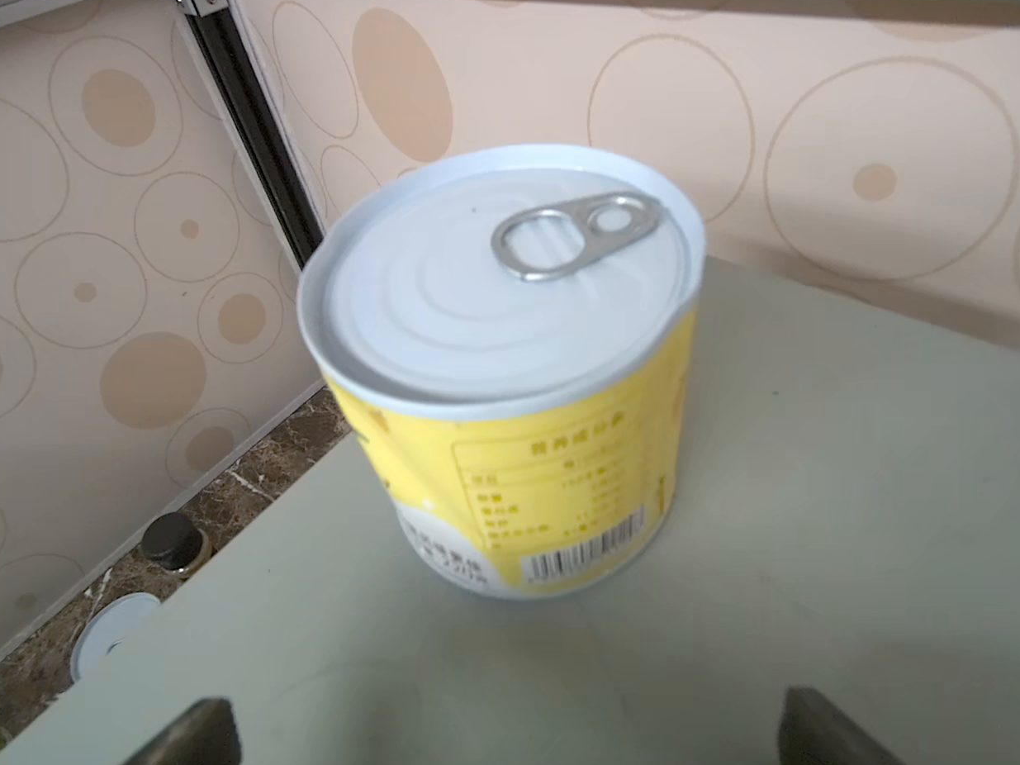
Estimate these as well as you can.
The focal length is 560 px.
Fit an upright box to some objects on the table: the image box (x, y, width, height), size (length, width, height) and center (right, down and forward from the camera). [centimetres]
yellow tin can: [299, 145, 406, 454]; [7.2, 7.2, 6.1]; [0.1, 0.0, 12.6] cm

